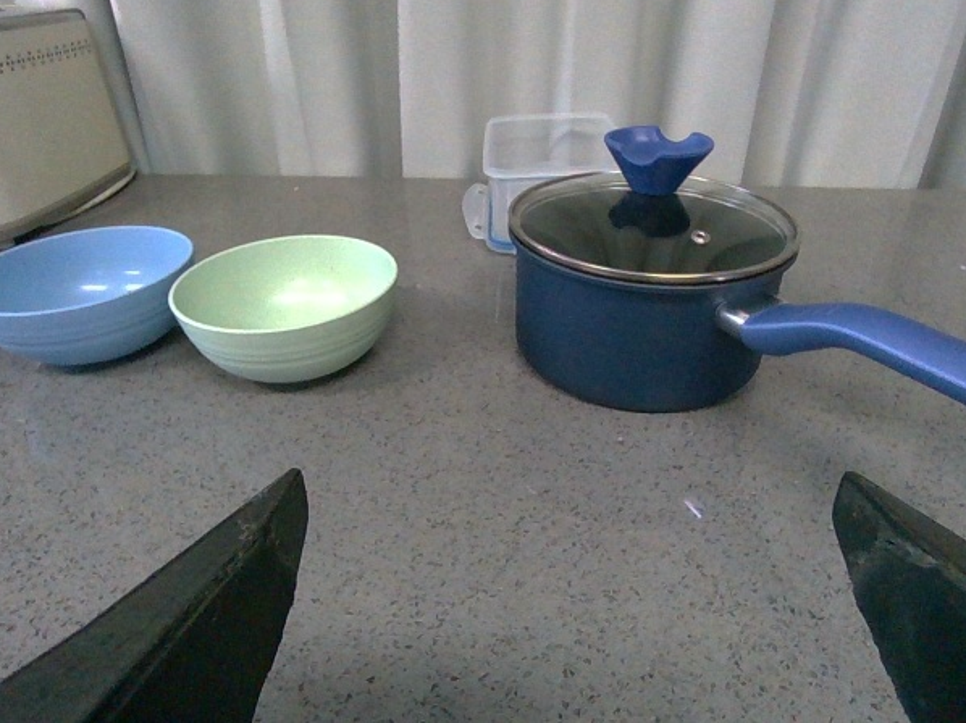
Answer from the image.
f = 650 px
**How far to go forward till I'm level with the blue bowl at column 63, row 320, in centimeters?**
24.2 cm

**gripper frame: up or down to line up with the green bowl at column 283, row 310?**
down

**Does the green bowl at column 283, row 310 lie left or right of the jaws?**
left

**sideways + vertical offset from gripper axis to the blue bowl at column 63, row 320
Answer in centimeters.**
left 25.8 cm, down 9.9 cm

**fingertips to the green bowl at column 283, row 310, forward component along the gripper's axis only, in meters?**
0.316 m

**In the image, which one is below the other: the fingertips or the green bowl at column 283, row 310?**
the fingertips

